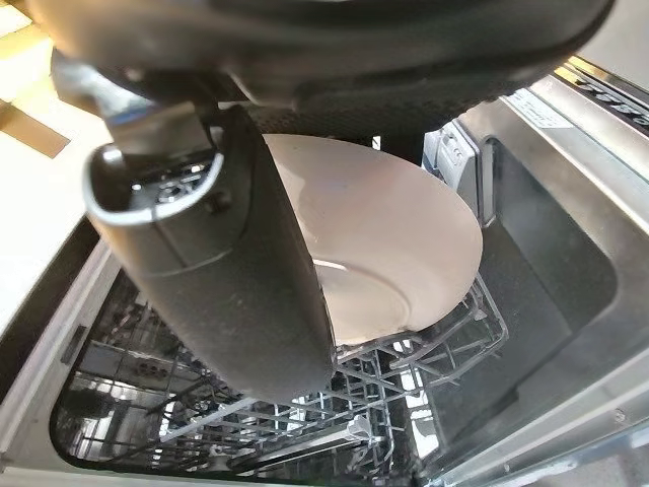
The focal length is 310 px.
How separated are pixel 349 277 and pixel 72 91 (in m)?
0.106

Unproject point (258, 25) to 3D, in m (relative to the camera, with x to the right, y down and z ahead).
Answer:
(-0.009, -0.030, 0.040)

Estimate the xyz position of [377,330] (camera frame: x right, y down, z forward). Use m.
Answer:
(0.030, 0.044, 0.174)

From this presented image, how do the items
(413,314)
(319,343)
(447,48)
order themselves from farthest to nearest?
(413,314) → (319,343) → (447,48)

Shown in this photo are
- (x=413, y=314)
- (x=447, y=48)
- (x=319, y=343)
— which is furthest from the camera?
(x=413, y=314)

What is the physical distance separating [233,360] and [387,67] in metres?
0.070

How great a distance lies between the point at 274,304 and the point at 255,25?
4.9 cm

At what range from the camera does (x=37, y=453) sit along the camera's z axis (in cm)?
18.9

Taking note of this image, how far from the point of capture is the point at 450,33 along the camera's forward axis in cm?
4.2

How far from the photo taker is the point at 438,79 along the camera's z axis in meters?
0.049

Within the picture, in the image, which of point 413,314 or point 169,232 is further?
point 413,314

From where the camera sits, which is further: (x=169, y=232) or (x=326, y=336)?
(x=326, y=336)

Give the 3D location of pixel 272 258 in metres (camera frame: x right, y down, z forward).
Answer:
(-0.010, 0.001, 0.060)

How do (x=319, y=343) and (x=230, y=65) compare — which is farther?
(x=319, y=343)

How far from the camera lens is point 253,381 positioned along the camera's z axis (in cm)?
8.8

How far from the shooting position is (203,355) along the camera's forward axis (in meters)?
0.075

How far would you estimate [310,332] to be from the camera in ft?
0.267

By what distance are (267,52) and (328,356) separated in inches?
3.13

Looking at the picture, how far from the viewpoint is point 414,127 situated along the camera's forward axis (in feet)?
0.258

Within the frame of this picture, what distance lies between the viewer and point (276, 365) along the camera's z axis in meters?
0.083

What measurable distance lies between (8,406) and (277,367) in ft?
0.698

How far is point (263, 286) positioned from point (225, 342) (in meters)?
0.019

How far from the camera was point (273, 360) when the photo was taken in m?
0.080
